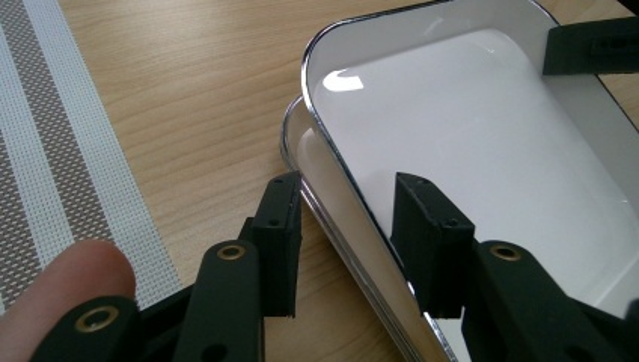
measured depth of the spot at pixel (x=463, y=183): 15 cm
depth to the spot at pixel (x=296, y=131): 13 cm
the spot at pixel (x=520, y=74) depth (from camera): 18 cm
